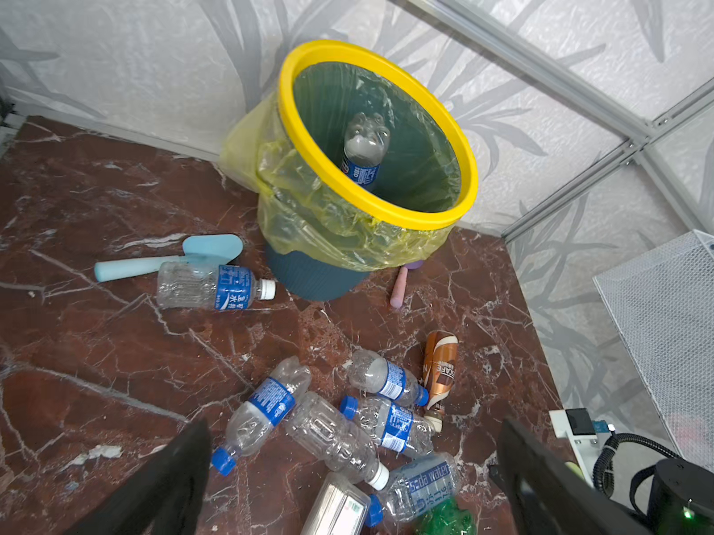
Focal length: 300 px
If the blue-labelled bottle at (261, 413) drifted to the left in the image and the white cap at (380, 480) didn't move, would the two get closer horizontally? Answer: No.
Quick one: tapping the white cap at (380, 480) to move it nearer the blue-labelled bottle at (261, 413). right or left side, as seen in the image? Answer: Right.
